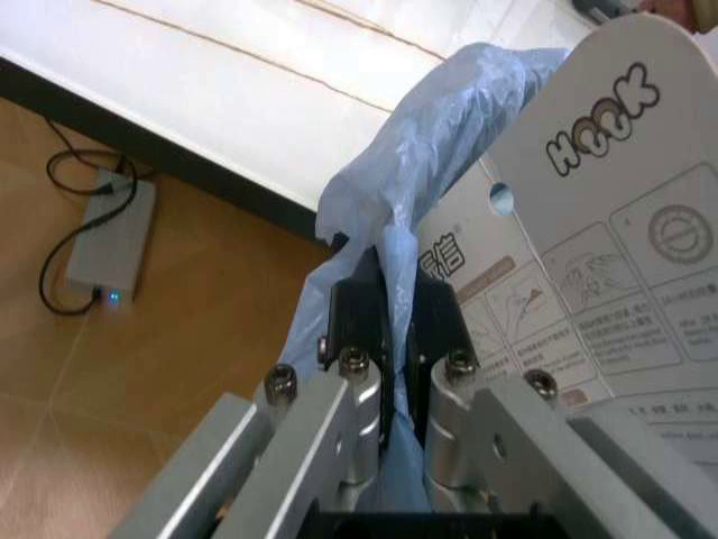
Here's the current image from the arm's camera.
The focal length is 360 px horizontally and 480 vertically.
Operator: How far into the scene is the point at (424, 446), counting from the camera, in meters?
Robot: Estimated at 0.102 meters.
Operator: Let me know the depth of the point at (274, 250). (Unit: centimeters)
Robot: About 111.9 centimeters.
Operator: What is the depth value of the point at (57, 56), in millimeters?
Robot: 198 millimeters from the camera.
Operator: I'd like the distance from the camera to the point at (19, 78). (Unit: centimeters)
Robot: Maybe 22.6 centimeters.
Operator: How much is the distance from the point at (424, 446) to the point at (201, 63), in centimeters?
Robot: Around 21.9 centimeters, point to point.
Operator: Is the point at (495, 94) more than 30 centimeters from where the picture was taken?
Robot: Nope
